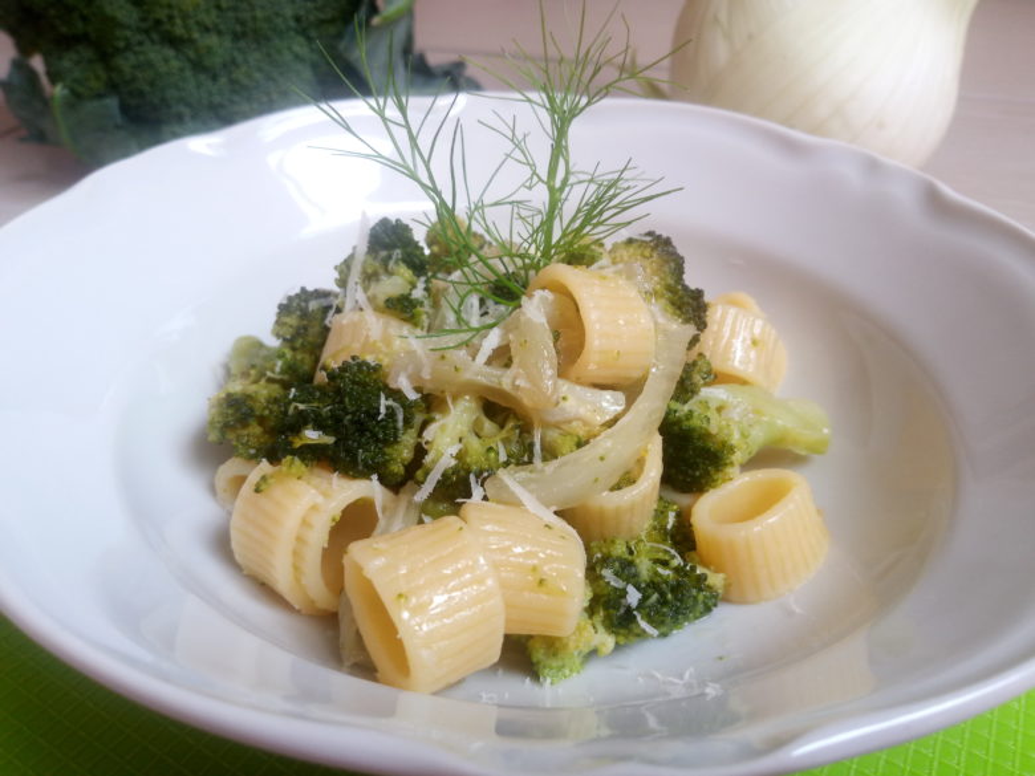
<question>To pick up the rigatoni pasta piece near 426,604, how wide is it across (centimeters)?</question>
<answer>2.2 cm</answer>
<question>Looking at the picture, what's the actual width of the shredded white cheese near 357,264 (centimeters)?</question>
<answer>0.2 cm</answer>
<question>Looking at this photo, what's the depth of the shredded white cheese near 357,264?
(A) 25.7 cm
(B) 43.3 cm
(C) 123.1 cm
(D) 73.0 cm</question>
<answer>A</answer>
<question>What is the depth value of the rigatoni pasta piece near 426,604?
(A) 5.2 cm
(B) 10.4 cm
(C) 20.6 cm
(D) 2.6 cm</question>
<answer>C</answer>
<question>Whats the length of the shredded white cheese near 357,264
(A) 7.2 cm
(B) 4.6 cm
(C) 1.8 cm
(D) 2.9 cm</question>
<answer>C</answer>
